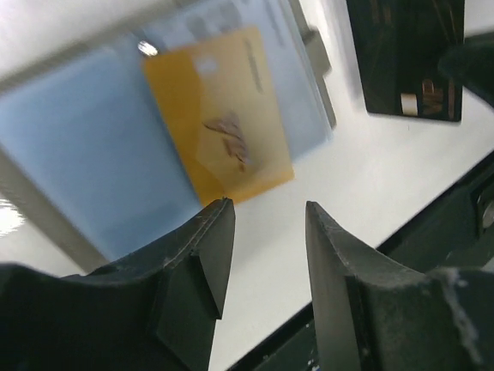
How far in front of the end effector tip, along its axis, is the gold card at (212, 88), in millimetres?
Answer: 44 mm
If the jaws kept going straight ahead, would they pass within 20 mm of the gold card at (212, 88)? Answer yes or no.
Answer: no
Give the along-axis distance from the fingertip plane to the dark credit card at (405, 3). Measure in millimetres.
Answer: 70 mm
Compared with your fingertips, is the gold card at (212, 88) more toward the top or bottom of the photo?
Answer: top
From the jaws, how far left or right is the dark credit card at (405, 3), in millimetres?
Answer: right by 60 mm
